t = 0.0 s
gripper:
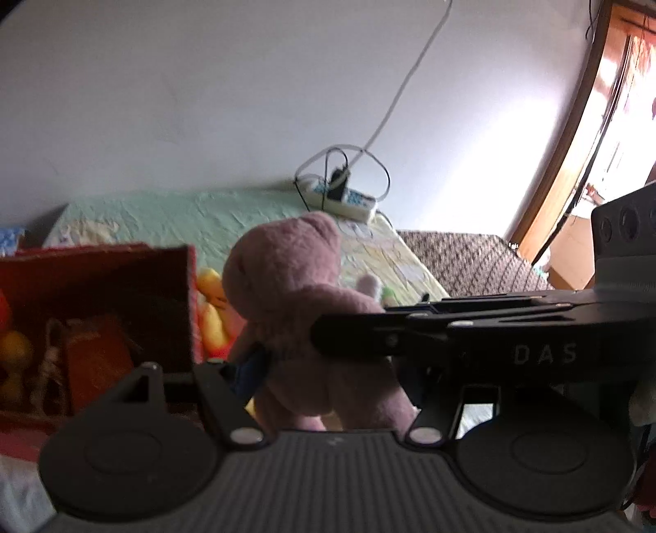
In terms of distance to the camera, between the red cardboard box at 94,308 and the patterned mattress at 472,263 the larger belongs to the patterned mattress.
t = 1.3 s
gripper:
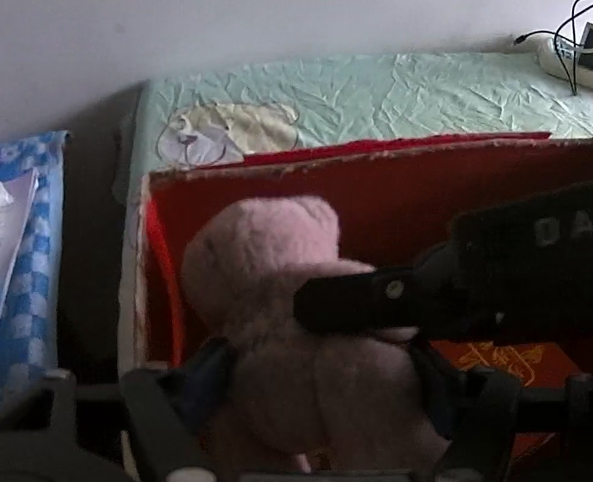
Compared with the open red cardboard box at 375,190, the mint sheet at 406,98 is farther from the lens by 27.8 centimetres.
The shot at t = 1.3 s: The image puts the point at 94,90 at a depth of 53.8 centimetres.
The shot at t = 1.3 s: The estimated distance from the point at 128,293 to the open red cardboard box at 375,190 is 13.6 centimetres.
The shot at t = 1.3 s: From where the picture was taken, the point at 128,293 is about 16.6 centimetres away.
